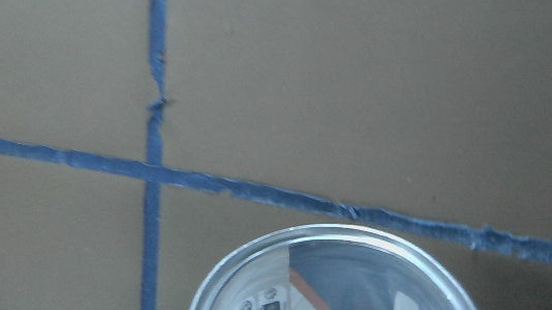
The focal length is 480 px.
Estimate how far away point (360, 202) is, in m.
0.237
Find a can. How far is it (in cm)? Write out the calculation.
Position in the image: (313, 288)
Opposite edges: (198, 289), (463, 289)
Size in the image = 463 - 198 = 265 px
True size ≈ 8.6 cm
Depth = focal length * true size / size in the image = 480 * 8.6 / 265 = 15.6 cm
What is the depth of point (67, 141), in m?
0.282
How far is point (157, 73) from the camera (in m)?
0.260
